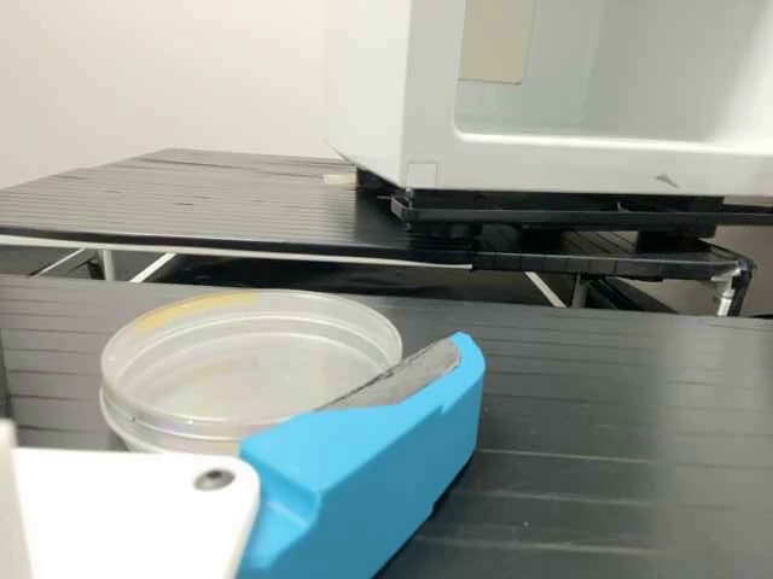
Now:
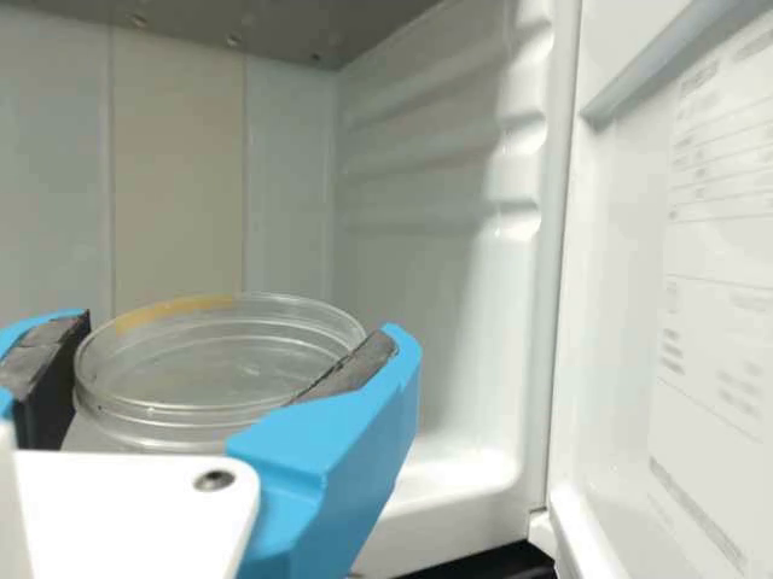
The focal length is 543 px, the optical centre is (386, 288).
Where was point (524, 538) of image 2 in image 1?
out of view
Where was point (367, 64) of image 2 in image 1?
out of view
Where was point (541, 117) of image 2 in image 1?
out of view
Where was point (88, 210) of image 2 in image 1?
out of view
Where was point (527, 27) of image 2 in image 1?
out of view
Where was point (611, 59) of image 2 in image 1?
out of view
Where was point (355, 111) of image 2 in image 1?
out of view
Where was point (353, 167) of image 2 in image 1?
out of view
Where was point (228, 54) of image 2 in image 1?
out of view
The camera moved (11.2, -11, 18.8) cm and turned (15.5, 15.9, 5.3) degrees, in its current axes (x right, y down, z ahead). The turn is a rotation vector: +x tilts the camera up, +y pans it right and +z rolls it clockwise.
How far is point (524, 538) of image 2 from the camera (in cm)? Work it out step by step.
Same point in image 1: out of view, so can't triangulate
Depth: about 29.3 cm
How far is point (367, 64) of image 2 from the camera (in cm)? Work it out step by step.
Same point in image 1: out of view, so can't triangulate
Depth: about 45.3 cm
